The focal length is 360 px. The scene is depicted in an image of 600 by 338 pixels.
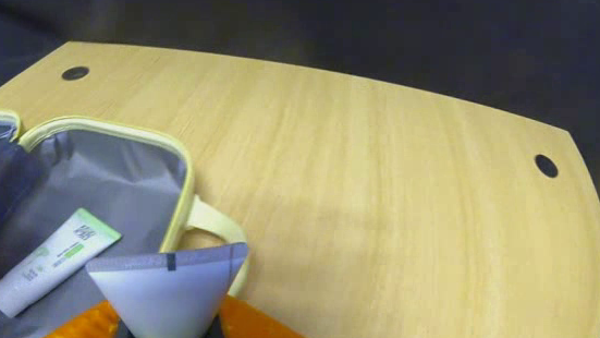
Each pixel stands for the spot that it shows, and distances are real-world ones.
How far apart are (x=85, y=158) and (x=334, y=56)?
1.410 feet

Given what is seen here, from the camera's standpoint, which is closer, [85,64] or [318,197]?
[318,197]

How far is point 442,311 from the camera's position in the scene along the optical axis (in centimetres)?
31.4

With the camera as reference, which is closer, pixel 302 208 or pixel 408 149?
pixel 302 208

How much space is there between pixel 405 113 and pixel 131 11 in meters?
0.500

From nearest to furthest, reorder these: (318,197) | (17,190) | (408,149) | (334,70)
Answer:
(17,190)
(318,197)
(408,149)
(334,70)

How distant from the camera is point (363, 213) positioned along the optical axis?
394mm

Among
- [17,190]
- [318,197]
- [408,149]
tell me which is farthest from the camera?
[408,149]

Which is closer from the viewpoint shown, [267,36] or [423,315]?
[423,315]

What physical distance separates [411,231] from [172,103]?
0.379 meters

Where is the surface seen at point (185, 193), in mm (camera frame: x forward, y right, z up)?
(294, -96, -23)

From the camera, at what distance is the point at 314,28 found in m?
0.539

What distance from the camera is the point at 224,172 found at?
0.409 metres

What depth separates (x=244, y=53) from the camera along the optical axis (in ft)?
1.966

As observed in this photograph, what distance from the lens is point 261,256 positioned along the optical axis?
33.6cm

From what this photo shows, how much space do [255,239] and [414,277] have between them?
0.566ft

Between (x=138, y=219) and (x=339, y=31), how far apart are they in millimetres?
434

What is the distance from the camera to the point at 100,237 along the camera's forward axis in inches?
11.21

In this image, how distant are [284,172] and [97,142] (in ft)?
0.708

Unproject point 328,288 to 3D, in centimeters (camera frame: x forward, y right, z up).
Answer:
(32.2, 3.4, -12.2)

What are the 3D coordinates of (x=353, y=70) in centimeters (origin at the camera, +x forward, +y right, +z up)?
(59.7, 10.1, 18.5)

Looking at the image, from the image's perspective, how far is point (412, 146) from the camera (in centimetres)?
48.4

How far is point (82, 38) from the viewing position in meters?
0.592
